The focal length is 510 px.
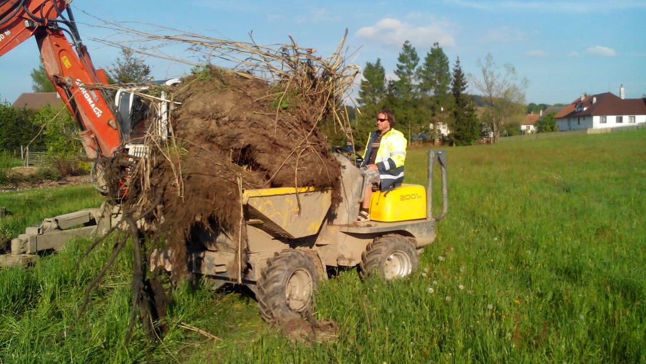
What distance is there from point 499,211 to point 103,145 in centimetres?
812

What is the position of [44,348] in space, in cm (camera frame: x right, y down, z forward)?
(-225, 134, 414)

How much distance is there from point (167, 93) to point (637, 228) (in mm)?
8068

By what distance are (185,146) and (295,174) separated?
3.55 ft

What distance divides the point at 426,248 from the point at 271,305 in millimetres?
3739

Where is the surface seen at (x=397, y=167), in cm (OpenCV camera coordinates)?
(94, -19, 648)

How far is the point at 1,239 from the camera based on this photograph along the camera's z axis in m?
7.20

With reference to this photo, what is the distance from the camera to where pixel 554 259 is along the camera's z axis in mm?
7039

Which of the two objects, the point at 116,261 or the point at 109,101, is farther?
the point at 109,101

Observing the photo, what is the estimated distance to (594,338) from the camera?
177 inches

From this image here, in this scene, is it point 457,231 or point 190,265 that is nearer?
point 190,265

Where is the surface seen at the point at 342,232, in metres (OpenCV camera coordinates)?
(0.22, 0.59, 5.96)

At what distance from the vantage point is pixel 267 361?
412cm

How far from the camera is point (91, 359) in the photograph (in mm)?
4113

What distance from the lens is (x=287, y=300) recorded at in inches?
204

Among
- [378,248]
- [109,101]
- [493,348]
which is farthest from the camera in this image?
[109,101]

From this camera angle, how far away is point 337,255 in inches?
236

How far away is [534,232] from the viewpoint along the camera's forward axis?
343 inches

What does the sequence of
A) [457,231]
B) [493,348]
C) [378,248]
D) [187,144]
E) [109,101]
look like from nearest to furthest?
[493,348]
[187,144]
[378,248]
[109,101]
[457,231]

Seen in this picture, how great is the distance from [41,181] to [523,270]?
17970 mm

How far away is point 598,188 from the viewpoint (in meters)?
14.7

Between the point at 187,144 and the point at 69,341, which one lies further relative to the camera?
the point at 187,144

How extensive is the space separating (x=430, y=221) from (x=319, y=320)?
8.44ft
